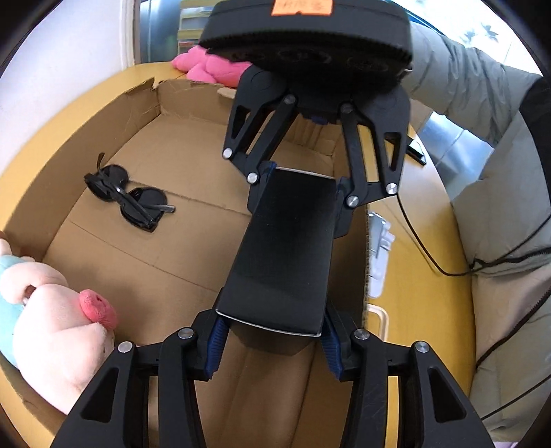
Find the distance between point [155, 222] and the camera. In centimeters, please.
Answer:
21.1
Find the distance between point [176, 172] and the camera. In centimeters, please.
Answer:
25.8
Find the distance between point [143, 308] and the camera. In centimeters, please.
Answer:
16.7
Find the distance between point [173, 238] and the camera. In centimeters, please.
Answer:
21.1
